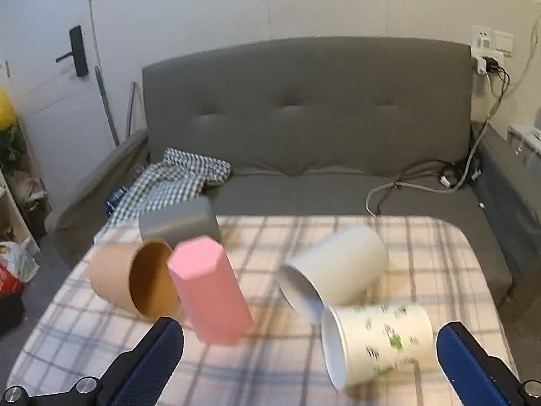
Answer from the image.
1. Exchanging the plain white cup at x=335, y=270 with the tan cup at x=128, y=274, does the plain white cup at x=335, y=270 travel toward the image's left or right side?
left
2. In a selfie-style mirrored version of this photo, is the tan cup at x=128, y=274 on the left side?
no
